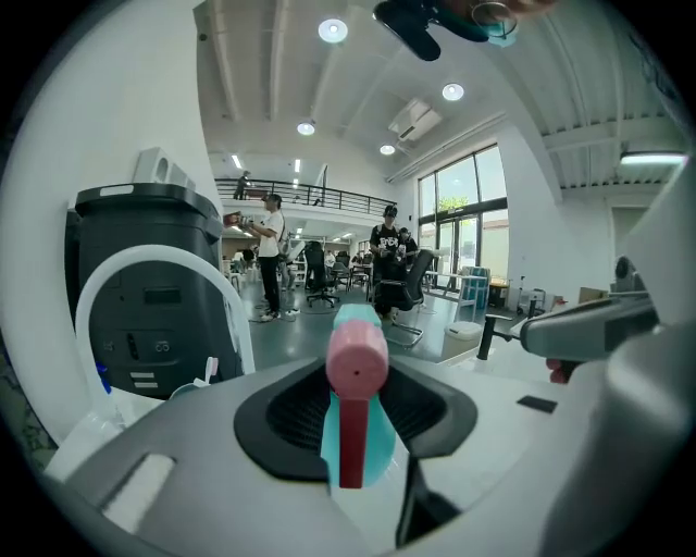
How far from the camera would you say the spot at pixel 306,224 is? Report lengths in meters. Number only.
5.72
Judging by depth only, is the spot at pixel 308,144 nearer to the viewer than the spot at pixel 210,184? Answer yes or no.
no
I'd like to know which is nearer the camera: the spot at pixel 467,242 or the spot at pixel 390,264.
spot at pixel 390,264
